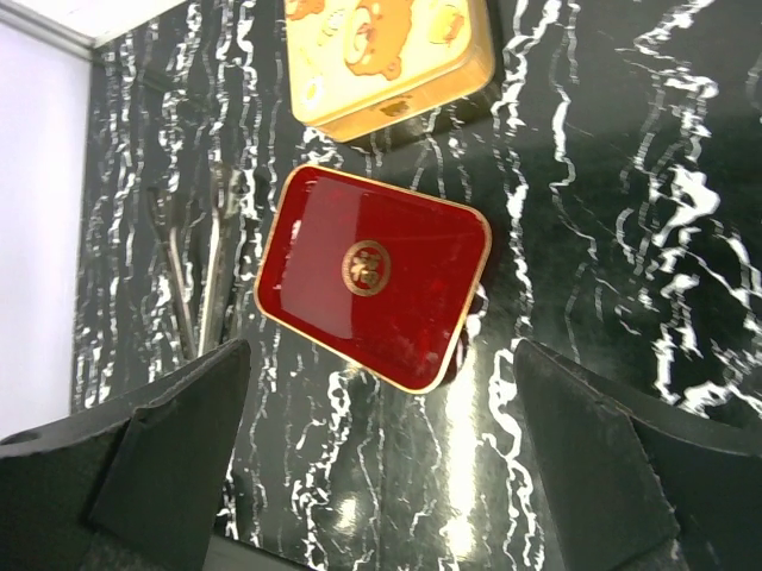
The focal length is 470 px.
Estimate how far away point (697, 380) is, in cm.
31.7
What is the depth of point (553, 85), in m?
0.38
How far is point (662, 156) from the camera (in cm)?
33.7
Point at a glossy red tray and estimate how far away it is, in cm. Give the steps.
Pixel: (372, 268)
Edges: (340, 355), (396, 188)
Size in the image = √((396 − 340)² + (355 − 188)²) = 176 px
True size ≈ 16.8 cm
Depth = focal length × true size ÷ size in the image = 470 × 16.8 ÷ 176 = 44.9 cm
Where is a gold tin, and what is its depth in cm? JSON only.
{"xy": [372, 62], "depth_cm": 40.1}
